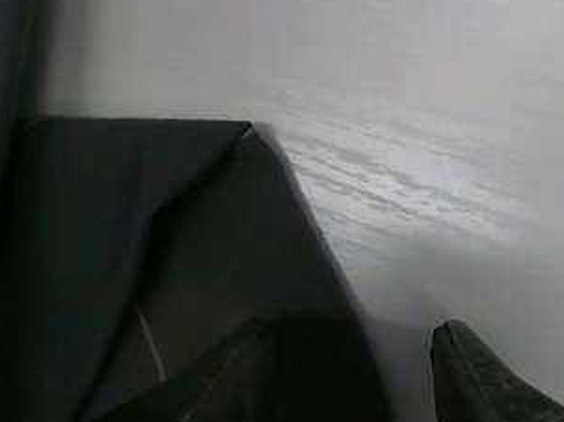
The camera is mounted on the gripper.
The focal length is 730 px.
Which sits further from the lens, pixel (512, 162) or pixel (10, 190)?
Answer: pixel (10, 190)
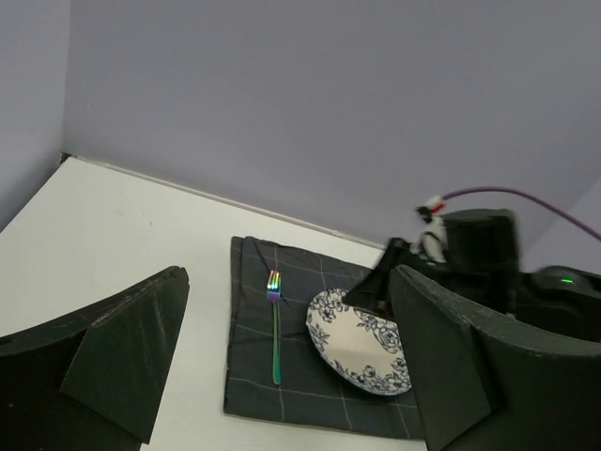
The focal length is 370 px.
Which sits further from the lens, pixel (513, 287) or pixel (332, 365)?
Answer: pixel (332, 365)
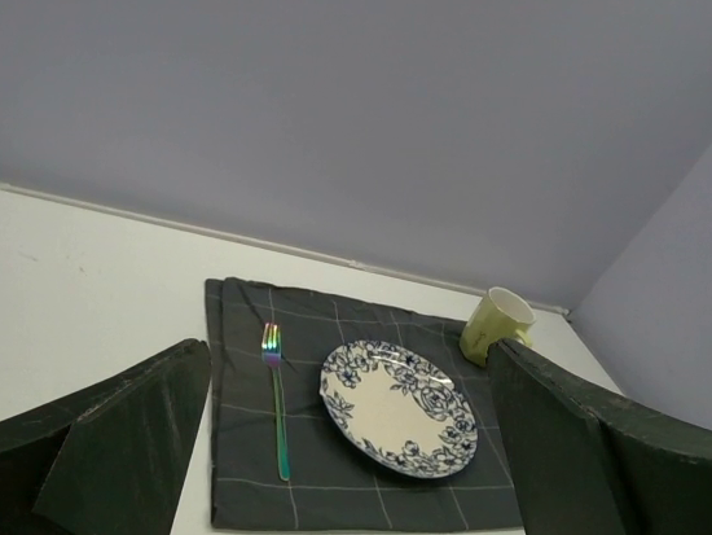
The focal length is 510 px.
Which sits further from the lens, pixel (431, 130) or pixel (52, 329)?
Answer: pixel (431, 130)
